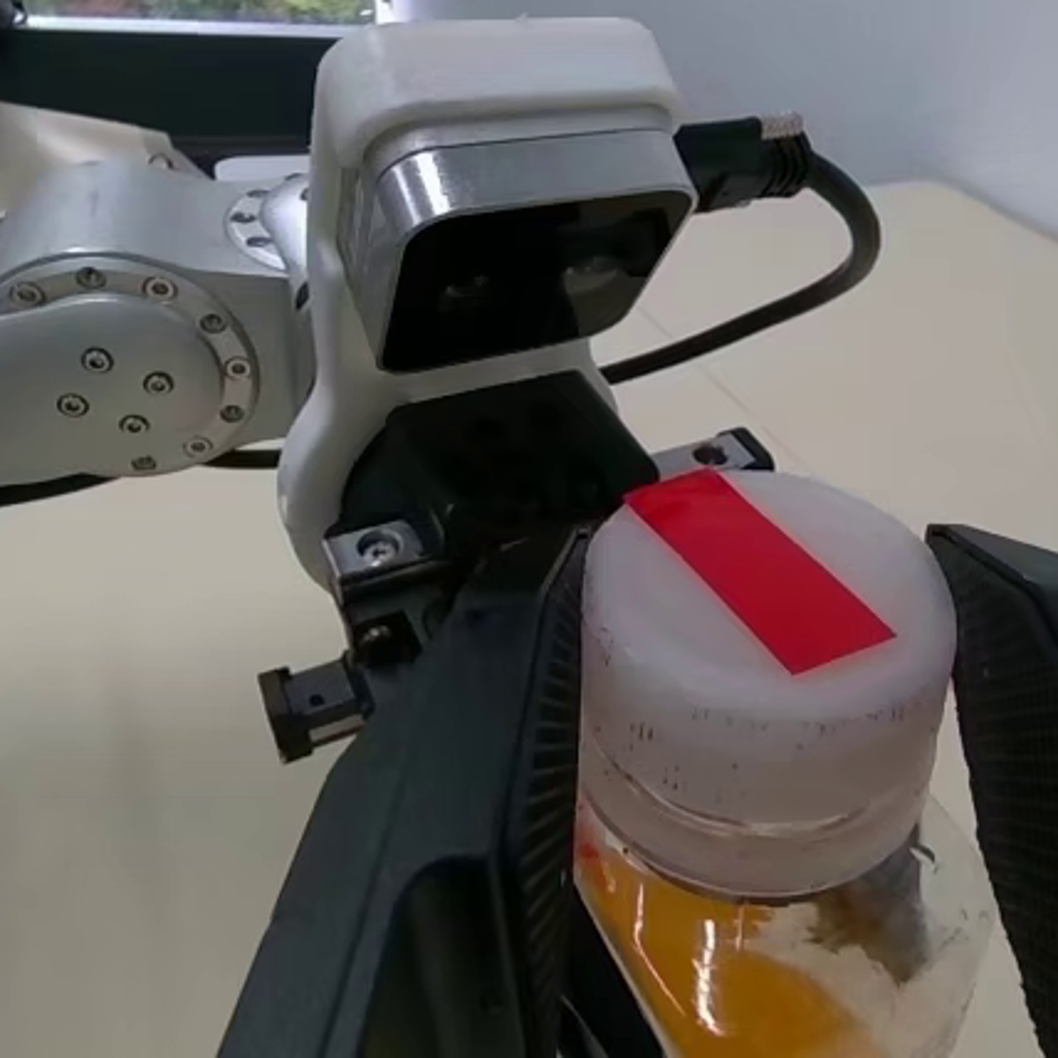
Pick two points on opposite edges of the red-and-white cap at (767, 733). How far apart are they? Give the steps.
Actual size ~ 4.4 cm
Endpoints: (764, 896), (773, 476)
Apparent size = sqrt((773 - 764)**2 + (896 - 476)**2) = 420 px
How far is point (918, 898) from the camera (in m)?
0.10
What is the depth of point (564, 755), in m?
0.08
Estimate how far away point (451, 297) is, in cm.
13.2
